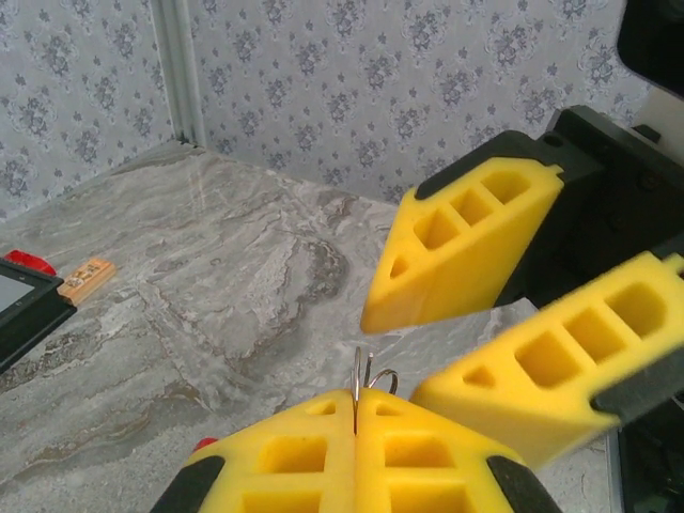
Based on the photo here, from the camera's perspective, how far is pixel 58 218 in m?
0.546

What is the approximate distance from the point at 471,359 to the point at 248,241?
475mm

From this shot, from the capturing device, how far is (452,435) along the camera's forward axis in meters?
0.070

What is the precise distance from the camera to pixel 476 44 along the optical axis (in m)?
0.550

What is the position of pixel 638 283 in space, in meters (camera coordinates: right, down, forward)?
(0.064, 0.006, 0.092)

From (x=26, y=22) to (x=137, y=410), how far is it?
1.649 feet

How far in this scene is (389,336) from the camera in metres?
0.437

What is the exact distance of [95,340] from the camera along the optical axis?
40.2 cm

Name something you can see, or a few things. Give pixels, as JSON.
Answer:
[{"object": "thin grey keyring", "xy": [357, 376]}]

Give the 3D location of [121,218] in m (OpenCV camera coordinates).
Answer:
(-0.303, -0.052, 0.558)

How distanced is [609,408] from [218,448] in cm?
7.4

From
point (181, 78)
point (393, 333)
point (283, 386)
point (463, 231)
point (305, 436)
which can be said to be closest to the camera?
point (305, 436)

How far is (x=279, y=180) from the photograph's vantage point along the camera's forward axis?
26.39 inches

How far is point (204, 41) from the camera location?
0.706 metres

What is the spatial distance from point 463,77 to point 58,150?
0.585m

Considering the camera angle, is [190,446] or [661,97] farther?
[190,446]

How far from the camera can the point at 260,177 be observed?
672mm

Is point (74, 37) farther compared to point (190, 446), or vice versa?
point (74, 37)
